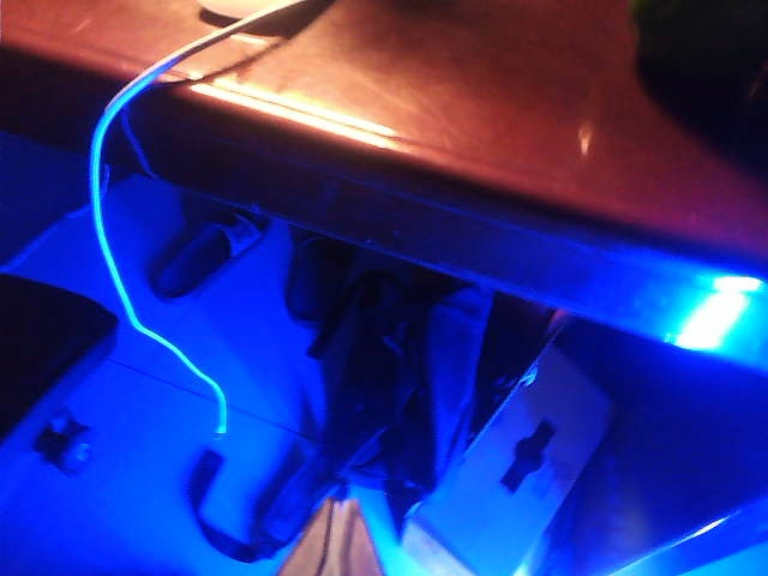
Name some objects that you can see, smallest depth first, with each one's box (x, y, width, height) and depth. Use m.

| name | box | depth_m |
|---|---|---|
| dark green object | [630, 0, 138, 88] | 0.241 |
| white cable | [120, 109, 40, 70] | 0.280 |
| small dark object | [35, 413, 59, 62] | 0.508 |
| white box | [403, 348, 208, 228] | 0.696 |
| dark backpack | [192, 271, 300, 291] | 0.701 |

